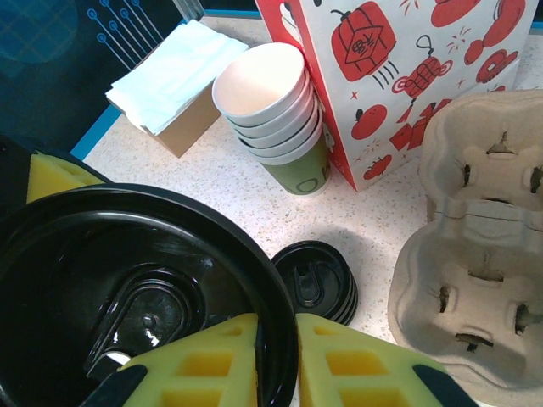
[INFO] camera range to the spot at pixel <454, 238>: 0.231 m
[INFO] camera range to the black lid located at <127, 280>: 0.110 m
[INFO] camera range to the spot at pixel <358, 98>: 0.278 m
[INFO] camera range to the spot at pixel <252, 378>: 0.062 m
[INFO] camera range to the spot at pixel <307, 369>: 0.062 m
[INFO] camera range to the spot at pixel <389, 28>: 0.237 m
